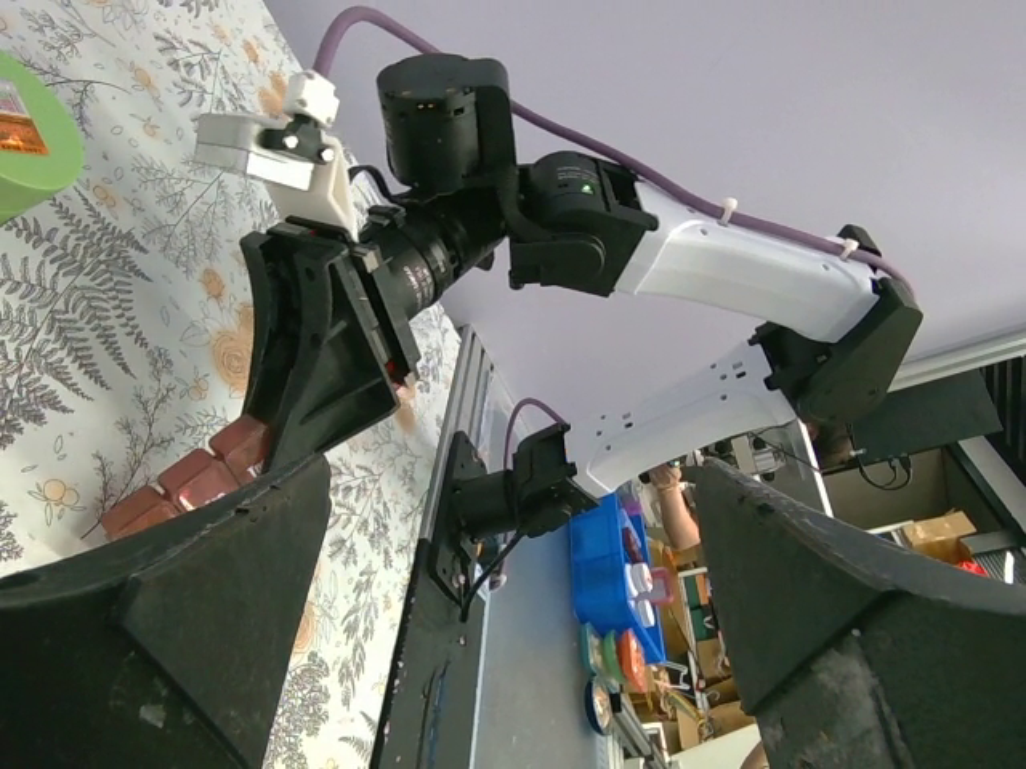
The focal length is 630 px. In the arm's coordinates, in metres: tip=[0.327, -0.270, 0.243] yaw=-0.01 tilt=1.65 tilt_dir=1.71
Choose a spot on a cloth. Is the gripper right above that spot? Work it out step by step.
Cloth: at (125, 311)
Spot straight below the gripper: left of the image
Offset right in the image ≈ -0.026 m (as if seen from straight overhead; perspective puts the point's pixel right of the landing spot)
Offset up in the image ≈ 0.191 m
Image right, in the arm's axes = (cos(yaw), sin(yaw)) = (cos(-0.01), sin(-0.01)) = (1.000, -0.010)
Image up, in the arm's axes = (-sin(yaw), cos(yaw)) = (0.010, 1.000)
Move = offset right · image right + offset up · image up = -0.026 · (1.000, -0.010) + 0.191 · (0.010, 1.000) = (-0.024, 0.191) m
Target = tip + move = (0.327, -0.270) + (-0.024, 0.191) = (0.303, -0.079) m
Distance to move = √((-0.024)² + 0.191²) = 0.193 m
Lined up (within 0.02 m)? 0.193 ≥ 0.02, so no
